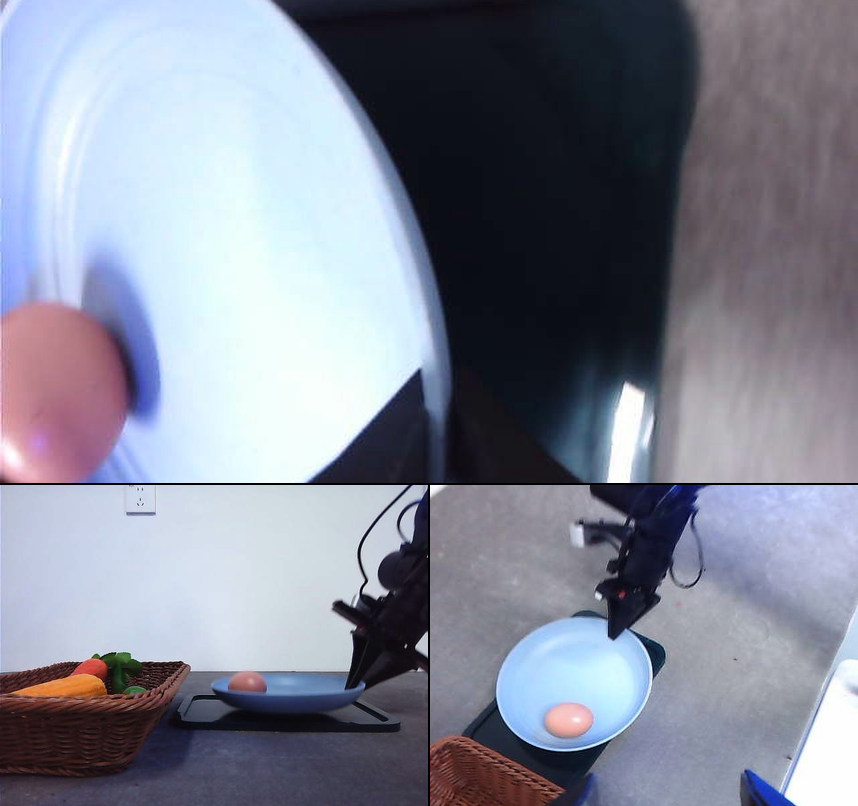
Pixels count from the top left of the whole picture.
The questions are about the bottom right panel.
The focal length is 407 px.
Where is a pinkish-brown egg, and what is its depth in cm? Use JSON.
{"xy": [568, 719], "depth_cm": 50.3}
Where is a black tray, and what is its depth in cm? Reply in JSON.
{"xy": [657, 654], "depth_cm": 60.6}
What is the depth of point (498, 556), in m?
0.708
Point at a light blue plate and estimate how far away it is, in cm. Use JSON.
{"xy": [574, 662], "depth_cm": 59.2}
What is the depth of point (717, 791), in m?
0.505
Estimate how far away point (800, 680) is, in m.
0.596
